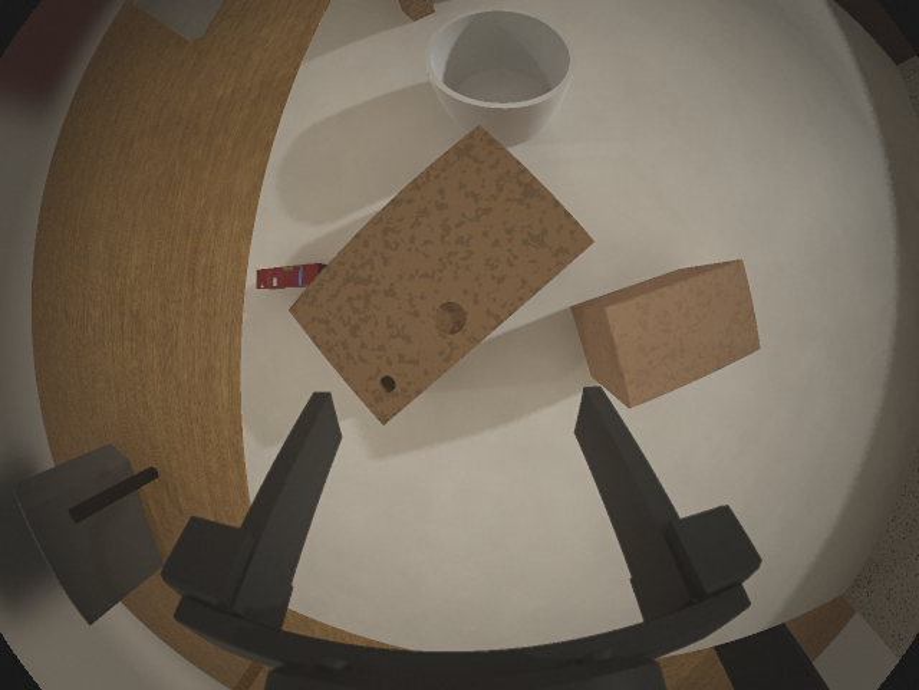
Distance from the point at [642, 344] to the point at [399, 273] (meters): 0.121
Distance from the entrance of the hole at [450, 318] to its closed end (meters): 0.003
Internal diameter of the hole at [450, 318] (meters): 0.016
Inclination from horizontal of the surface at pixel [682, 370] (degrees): 0
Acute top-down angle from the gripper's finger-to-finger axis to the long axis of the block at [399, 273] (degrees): 41
